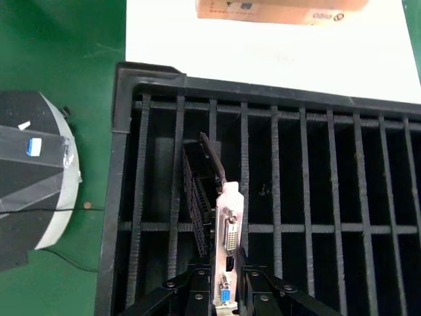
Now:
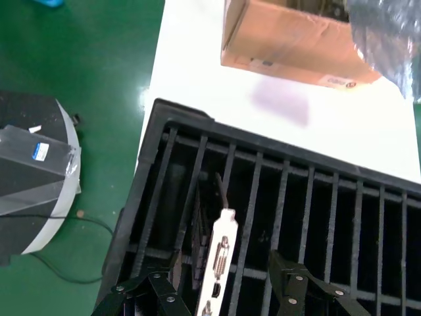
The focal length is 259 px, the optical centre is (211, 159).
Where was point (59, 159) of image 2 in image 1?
[54, 152]
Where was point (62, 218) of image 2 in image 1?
[70, 210]
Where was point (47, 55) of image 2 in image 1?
[24, 51]
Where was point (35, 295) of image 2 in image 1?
[59, 289]
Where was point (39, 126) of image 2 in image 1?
[28, 122]
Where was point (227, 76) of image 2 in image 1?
[205, 28]
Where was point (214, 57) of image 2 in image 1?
[189, 10]
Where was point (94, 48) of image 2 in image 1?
[71, 37]
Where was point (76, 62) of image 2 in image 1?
[55, 55]
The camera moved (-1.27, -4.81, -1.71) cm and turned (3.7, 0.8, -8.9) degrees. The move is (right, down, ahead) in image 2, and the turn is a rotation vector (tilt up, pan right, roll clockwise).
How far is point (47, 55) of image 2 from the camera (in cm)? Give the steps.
Match in image 1: (24, 51)
Lens distortion: small
With the camera's turn undone = (24, 51) rotated by (-3.7, -0.8, 8.9) degrees = (41, 42)
Parallax in y = 42 - 55 = -13 px
Pixels from centre = 42 - 159 = -117 px
Depth = (focal length × move down - pixels from centre × move ahead) / parallax = (259 × (-4.81) - (-117) × (-1.71)) / (-13) = (-1245.79 - 200.07) / (-13) = -1445.86 / (-13) = 111.2 cm
